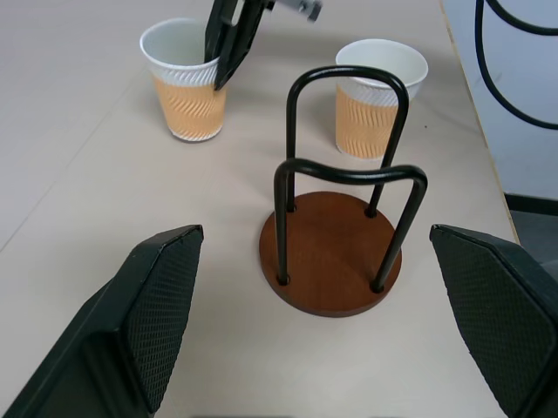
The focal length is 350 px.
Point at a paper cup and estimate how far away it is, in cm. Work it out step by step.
Location: (173, 43)
Edges: (168, 20), (208, 137)
Span in pixels = √((208 − 168)² + (137 − 20)²) = 124 px
Real span ≈ 10.8 cm
Distance from the camera = focal length × real span ÷ span in pixels = 350 × 10.8 ÷ 124 = 30.5 cm
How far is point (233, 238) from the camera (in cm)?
27.0
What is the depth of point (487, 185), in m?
0.303
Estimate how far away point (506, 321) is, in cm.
6.9
